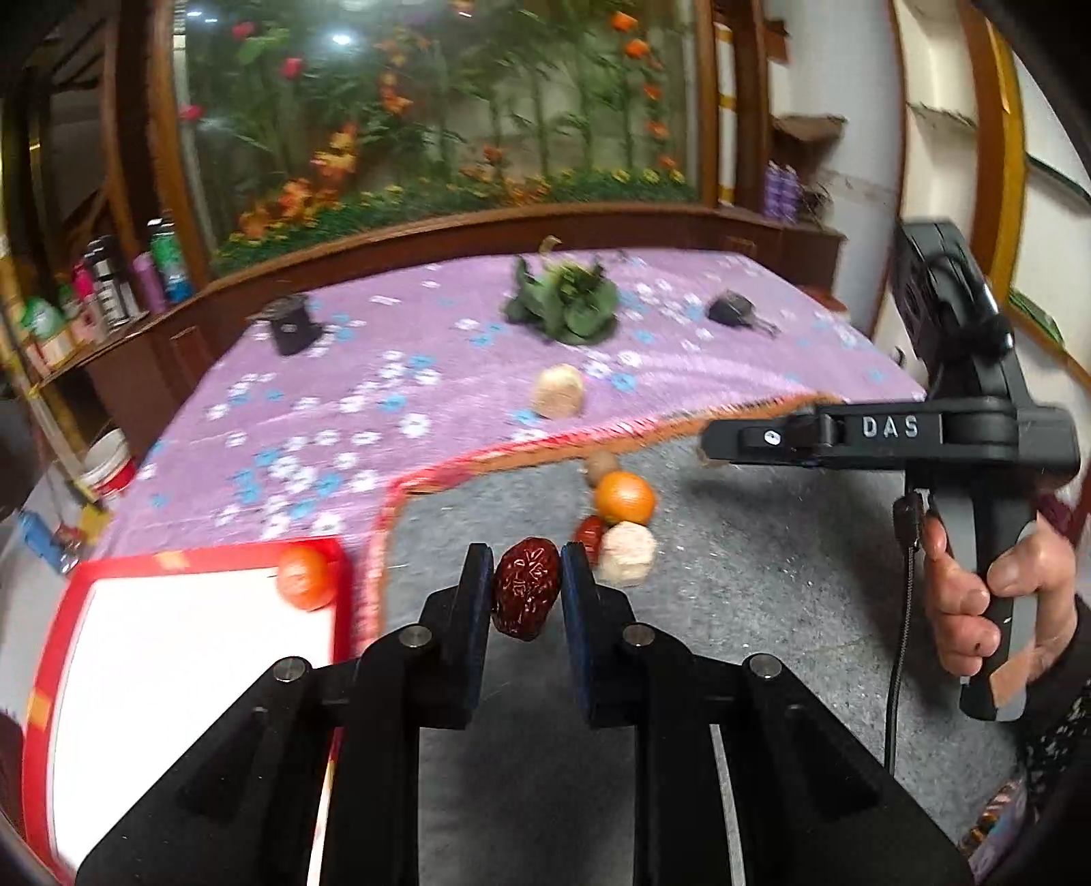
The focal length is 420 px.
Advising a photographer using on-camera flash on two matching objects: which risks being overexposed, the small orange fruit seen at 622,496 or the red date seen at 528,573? the red date
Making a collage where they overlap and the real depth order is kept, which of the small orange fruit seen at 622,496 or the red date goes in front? the red date
